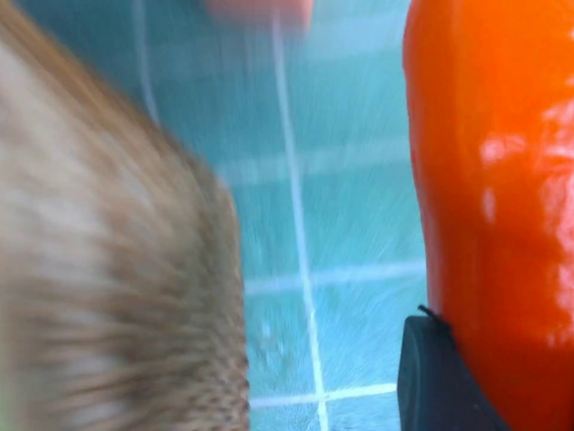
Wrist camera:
Query: What is the depth value of point column 354, row 63?
[1] 18.4 centimeters [2] 27.9 centimeters [3] 42.5 centimeters [4] 64.7 centimeters
Result: 1
Query: What is the depth value of point column 493, row 124?
[1] 35.4 centimeters [2] 8.1 centimeters [3] 13.3 centimeters [4] 21.7 centimeters
Result: 2
Query: What is the depth value of point column 471, row 269?
[1] 1.3 centimeters [2] 2.5 centimeters [3] 4.8 centimeters [4] 9.1 centimeters
Result: 4
Query: What is the depth value of point column 521, row 406?
[1] 14.8 centimeters [2] 9.3 centimeters
Result: 2
Query: What is the depth value of point column 307, row 85?
[1] 18.5 centimeters [2] 27.7 centimeters
Result: 1
Query: What is the depth value of point column 226, row 58?
[1] 11.9 centimeters [2] 29.5 centimeters [3] 7.6 centimeters [4] 18.7 centimeters
Result: 4
